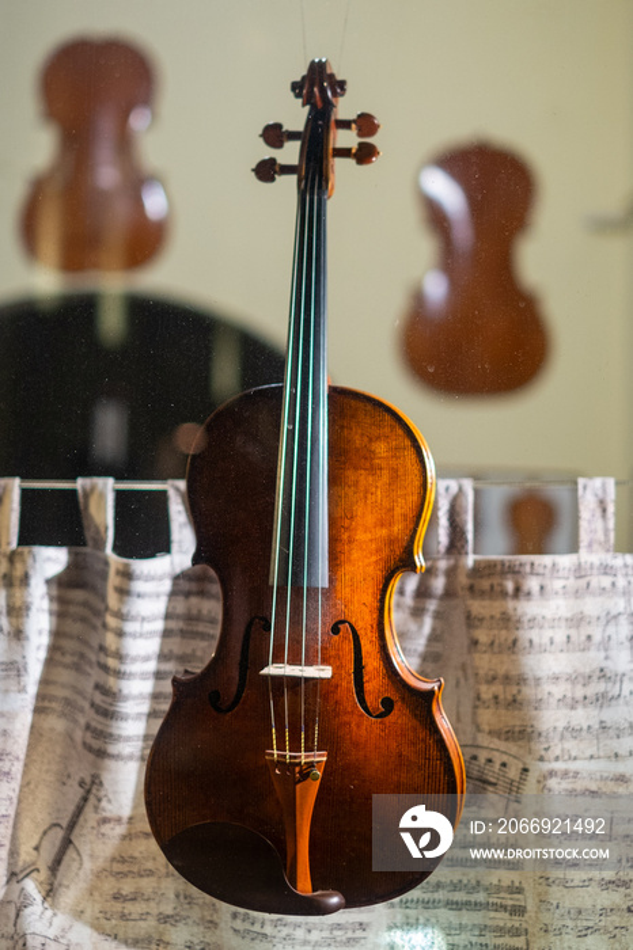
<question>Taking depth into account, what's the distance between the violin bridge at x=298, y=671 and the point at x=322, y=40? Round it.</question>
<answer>Approx. 56 cm.</answer>
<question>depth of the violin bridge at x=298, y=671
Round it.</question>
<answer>Approx. 85 cm.</answer>
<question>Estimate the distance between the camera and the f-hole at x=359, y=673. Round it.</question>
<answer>Approx. 85 cm.</answer>
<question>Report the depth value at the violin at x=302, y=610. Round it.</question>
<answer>Approx. 86 cm.</answer>
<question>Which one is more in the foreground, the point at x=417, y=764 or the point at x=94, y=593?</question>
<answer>The point at x=417, y=764.</answer>
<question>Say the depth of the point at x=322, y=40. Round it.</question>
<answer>Approx. 108 cm.</answer>
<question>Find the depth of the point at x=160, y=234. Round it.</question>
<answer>Approx. 109 cm.</answer>
